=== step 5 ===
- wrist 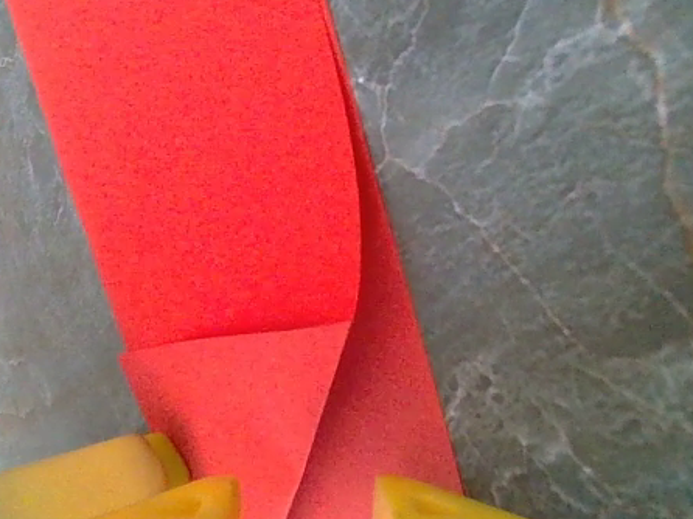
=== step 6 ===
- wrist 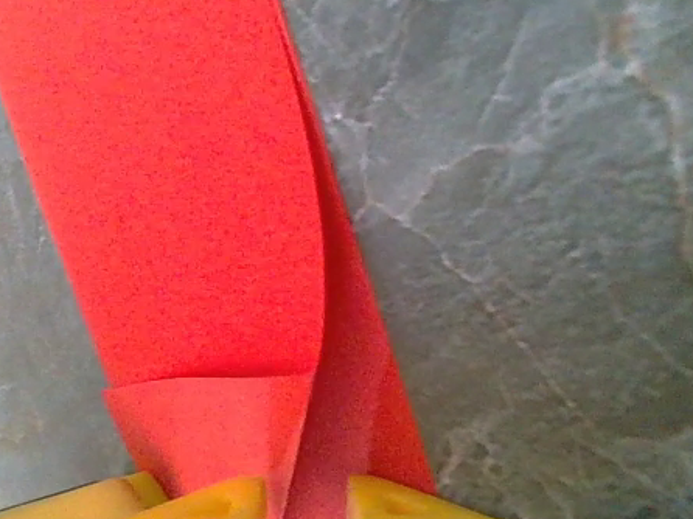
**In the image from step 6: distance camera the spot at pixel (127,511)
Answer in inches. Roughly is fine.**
5 in or so.

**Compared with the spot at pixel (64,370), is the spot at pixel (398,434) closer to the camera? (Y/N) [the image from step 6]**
Y

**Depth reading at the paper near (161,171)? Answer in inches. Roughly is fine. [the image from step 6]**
Depth: 4 in.

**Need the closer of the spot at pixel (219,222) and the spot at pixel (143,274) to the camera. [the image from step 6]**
The spot at pixel (219,222), it seems.

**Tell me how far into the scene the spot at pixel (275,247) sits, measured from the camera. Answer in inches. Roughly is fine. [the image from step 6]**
Its depth is about 4 in.

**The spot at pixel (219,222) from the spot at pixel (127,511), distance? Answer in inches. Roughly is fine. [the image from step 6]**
Roughly 3 in in a straight line.

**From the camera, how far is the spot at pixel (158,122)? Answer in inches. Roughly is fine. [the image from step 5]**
5 in or so.

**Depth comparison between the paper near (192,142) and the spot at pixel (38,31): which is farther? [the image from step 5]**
Looks like the spot at pixel (38,31).

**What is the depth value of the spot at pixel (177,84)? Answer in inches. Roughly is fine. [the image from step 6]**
The depth is 4 in.

